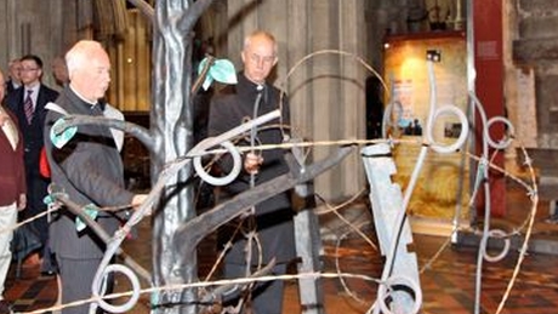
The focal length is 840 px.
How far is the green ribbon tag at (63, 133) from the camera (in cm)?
181.2
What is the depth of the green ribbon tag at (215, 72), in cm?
199.3
